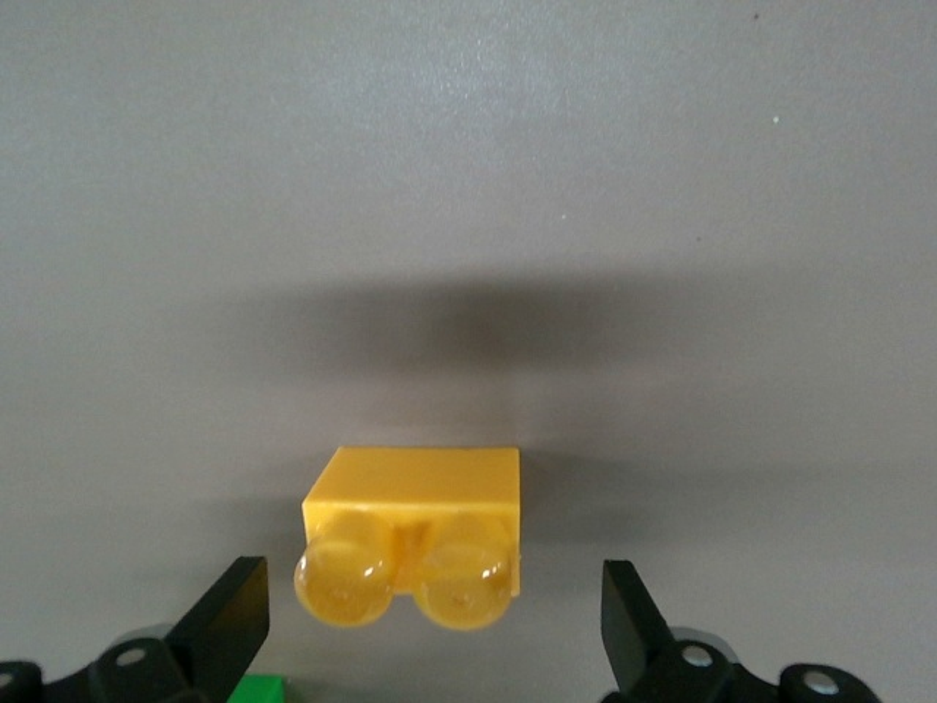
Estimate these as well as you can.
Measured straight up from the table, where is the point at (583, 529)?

About 0.0 centimetres.

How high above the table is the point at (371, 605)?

About 5.4 centimetres.

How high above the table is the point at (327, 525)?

About 4.4 centimetres.

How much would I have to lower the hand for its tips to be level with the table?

About 3.9 centimetres.

